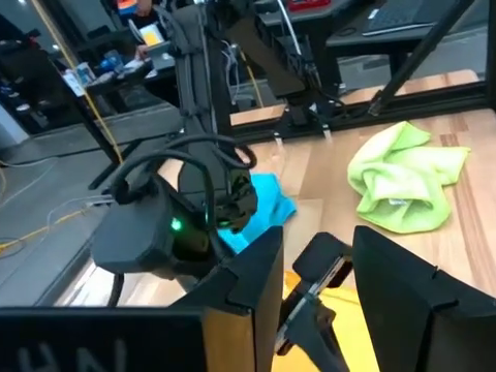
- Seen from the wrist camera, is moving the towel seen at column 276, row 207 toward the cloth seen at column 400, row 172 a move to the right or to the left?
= right
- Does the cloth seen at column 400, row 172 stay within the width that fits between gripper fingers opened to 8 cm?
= nope
